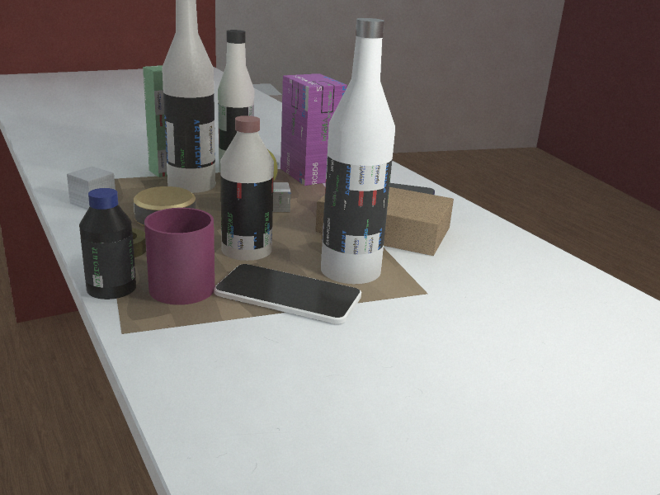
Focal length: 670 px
Prompt: Who is nearer to the camera, the box at column 308, row 124 or the bottle at column 247, row 194?
Response: In this photo, of the box at column 308, row 124 and the bottle at column 247, row 194, the one closer to the camera is the bottle.

Prompt: in the picture how much farther away point column 618, row 272 is than the block at column 87, row 183
Response: Point column 618, row 272 sits deeper in the scene than the block at column 87, row 183, by 162.8 centimetres.

Prompt: ok so point column 572, row 145 and the mug at column 180, row 255, which one is further away from the camera in this shot
Response: Comparing how far point column 572, row 145 and the mug at column 180, row 255 are from the camera, the farther is point column 572, row 145.

Prompt: Estimate the camera's range to point column 617, row 203.
Response: Relative to the camera, point column 617, row 203 sits at a depth of 328.1 centimetres.

Prompt: In three-dimensional space, how far apart are the box at column 308, row 124 and the block at column 87, row 183?
Response: As the crow flies, the box at column 308, row 124 to the block at column 87, row 183 is 34.7 centimetres.

